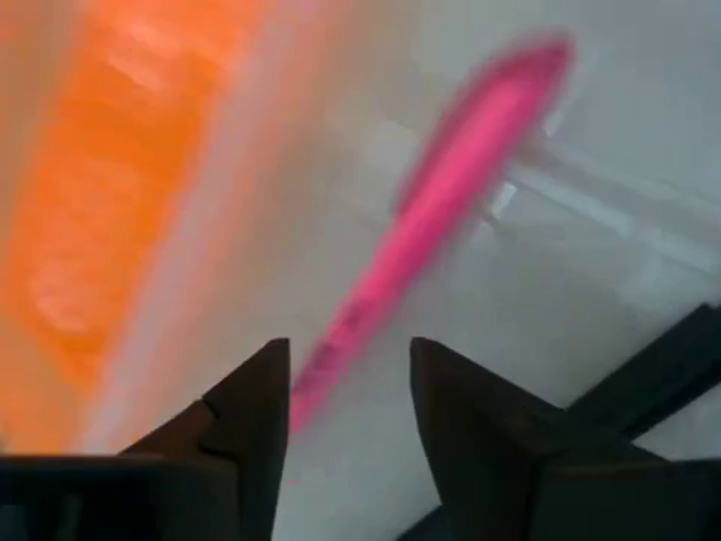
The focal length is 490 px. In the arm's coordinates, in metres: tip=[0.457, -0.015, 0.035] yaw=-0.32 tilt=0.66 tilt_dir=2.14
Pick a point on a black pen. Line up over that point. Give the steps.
Black pen: at (700, 353)
Going straight down, the gripper lands at: (396, 344)
Offset right in the picture ~ 0.066 m
Offset up in the picture ~ 0.002 m
Picture right, in the arm's axes = (cos(yaw), sin(yaw)) = (cos(-0.32), sin(-0.32)) = (0.949, -0.315)
Picture up, in the arm's axes = (-sin(yaw), cos(yaw)) = (0.315, 0.949)
Move = offset right * picture right + offset up * picture up = 0.066 * (0.949, -0.315) + 0.002 * (0.315, 0.949) = (0.063, -0.019) m
Target = tip + move = (0.457, -0.015) + (0.063, -0.019) = (0.520, -0.034) m
Distance to move = sqrt(0.063**2 + (-0.019)**2) = 0.066 m
Lined up before the move (within 0.02 m)? 0.066 >= 0.02, so no
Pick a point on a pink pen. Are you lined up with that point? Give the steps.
Pink pen: at (422, 226)
Going straight down, the gripper lands at: (396, 344)
Offset right in the picture ~ 0.009 m
Offset up in the picture ~ 0.031 m
Picture right, in the arm's axes = (cos(yaw), sin(yaw)) = (cos(-0.32), sin(-0.32)) = (0.949, -0.315)
Picture up, in the arm's axes = (-sin(yaw), cos(yaw)) = (0.315, 0.949)
Move = offset right * picture right + offset up * picture up = 0.009 * (0.949, -0.315) + 0.031 * (0.315, 0.949) = (0.018, 0.027) m
Target = tip + move = (0.457, -0.015) + (0.018, 0.027) = (0.475, 0.012) m
Distance to move = sqrt(0.018**2 + 0.027**2) = 0.032 m
Lined up (within 0.02 m)? 0.032 >= 0.02, so no
